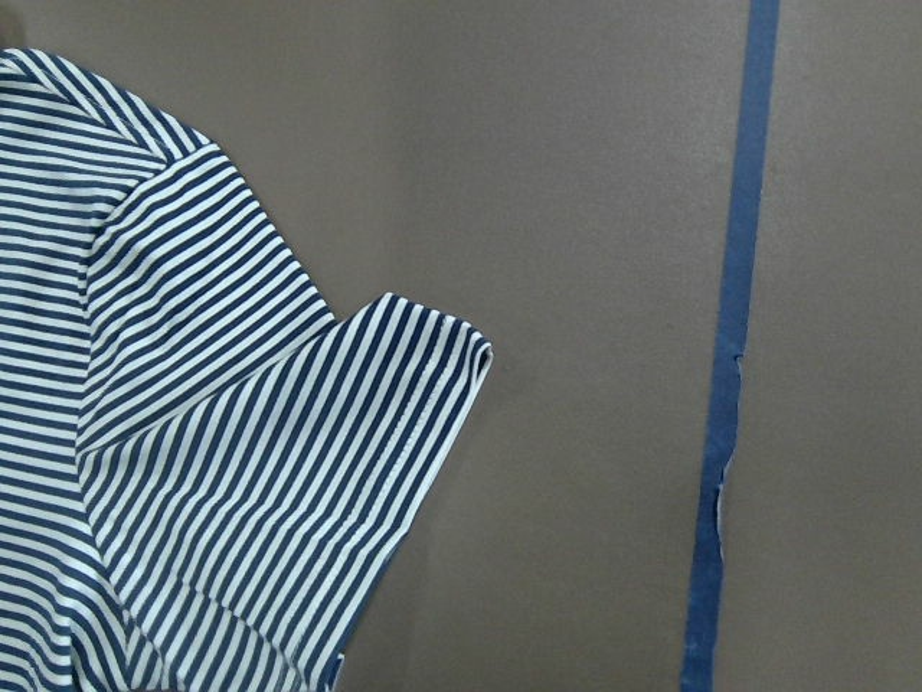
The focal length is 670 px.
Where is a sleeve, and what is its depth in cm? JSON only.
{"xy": [264, 440], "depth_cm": 24.6}
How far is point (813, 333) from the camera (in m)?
0.23
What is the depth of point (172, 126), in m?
0.28
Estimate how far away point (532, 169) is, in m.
0.25
